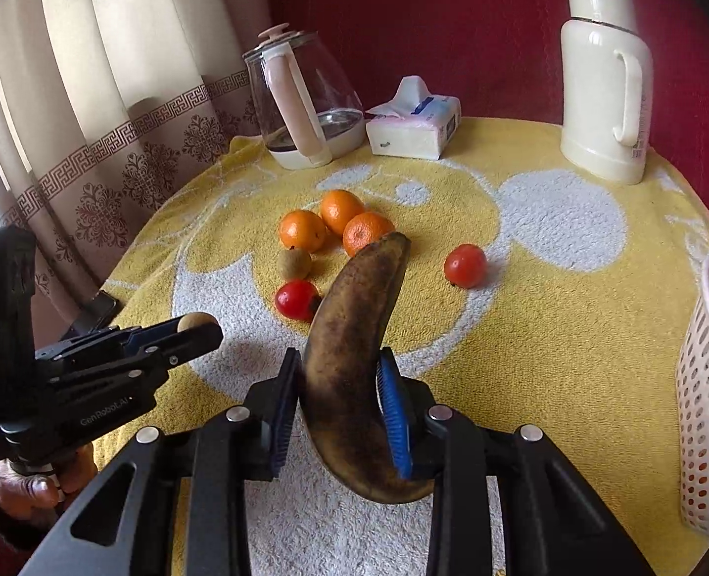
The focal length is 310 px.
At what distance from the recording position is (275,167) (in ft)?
1.415

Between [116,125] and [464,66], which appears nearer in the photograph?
[116,125]

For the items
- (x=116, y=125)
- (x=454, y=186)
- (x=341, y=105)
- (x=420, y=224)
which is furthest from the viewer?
(x=116, y=125)

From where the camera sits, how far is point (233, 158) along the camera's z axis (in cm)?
44.3

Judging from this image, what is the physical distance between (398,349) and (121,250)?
57.7 centimetres

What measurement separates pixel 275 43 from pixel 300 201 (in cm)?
21.4

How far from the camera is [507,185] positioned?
0.264 metres

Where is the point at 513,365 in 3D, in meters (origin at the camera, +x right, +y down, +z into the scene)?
(0.090, 0.044, 0.152)

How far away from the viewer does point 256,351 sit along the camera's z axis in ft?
0.656

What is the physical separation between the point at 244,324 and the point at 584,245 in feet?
0.912

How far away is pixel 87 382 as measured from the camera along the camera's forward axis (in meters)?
0.096

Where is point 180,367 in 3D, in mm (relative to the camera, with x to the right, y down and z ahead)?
(-133, 63, 202)

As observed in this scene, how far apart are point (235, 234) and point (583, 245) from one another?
13.23 inches

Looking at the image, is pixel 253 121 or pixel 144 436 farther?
pixel 253 121

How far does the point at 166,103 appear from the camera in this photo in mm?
557

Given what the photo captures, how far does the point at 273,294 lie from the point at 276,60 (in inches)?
10.03

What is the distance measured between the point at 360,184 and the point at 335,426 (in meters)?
0.271

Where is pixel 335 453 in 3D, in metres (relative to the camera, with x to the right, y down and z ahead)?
(-0.006, 0.057, 0.094)

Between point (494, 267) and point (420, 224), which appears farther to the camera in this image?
point (420, 224)

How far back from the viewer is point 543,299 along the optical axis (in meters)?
0.173

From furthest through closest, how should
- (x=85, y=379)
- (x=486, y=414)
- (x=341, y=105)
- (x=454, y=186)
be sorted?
(x=341, y=105)
(x=454, y=186)
(x=486, y=414)
(x=85, y=379)

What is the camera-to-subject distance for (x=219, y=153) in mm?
697

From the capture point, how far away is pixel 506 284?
191 millimetres
